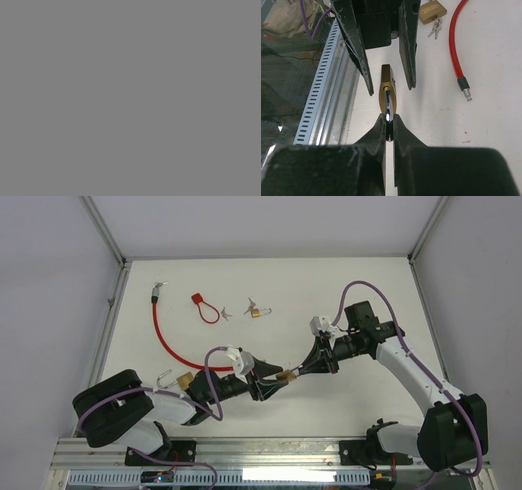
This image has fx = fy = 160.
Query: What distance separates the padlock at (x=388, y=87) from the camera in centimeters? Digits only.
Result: 15.4
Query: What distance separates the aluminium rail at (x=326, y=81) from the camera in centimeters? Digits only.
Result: 40.0
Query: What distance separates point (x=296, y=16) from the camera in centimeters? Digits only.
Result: 80.5
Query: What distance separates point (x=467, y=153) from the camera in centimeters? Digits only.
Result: 3.4
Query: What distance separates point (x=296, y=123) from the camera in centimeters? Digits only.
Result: 37.1
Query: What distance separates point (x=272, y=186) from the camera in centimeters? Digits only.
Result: 3.0
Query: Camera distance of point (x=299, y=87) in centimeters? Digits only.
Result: 41.3
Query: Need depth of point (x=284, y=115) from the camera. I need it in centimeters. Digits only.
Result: 38.6
